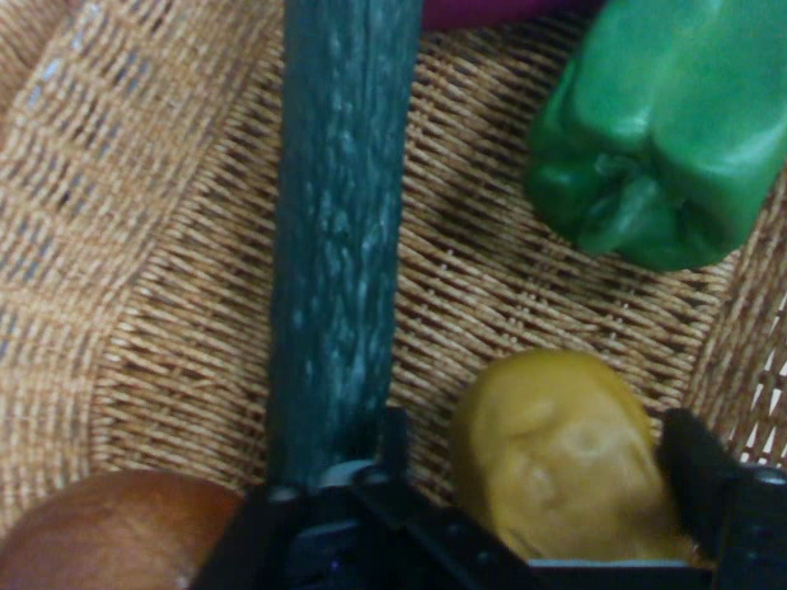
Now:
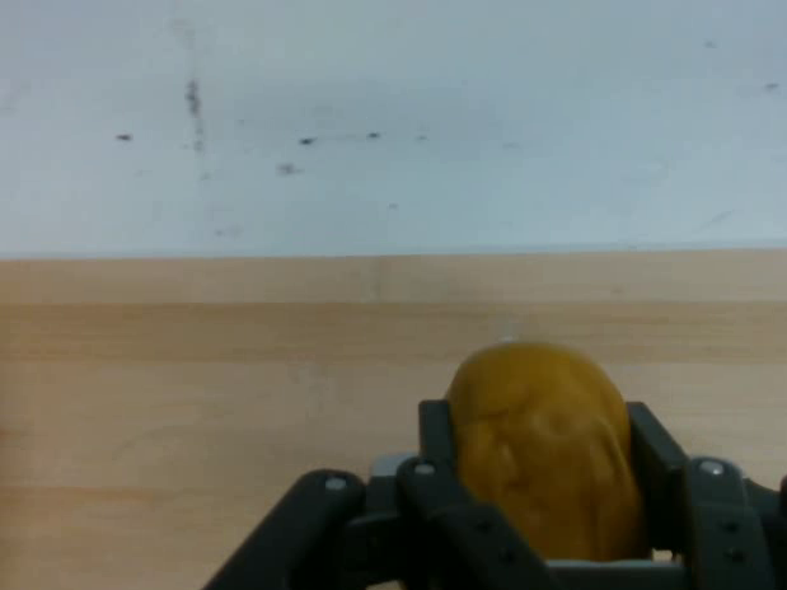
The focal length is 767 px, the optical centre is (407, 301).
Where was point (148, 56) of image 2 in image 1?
out of view
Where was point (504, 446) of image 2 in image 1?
moved
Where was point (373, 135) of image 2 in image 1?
out of view
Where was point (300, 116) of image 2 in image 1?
out of view
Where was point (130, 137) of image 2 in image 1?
out of view
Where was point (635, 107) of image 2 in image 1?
out of view
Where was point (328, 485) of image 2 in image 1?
on the gripper
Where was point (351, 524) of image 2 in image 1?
moved
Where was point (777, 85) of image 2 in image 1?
out of view
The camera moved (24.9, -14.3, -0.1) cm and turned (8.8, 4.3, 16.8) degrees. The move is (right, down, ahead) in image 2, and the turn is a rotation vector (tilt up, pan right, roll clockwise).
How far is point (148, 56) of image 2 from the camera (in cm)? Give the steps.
In image 1: out of view, so can't triangulate
Depth by eye ~ 35.8 cm
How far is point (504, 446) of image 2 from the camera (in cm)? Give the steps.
In image 1: it moved, so can't triangulate
Depth by eye ~ 15.1 cm
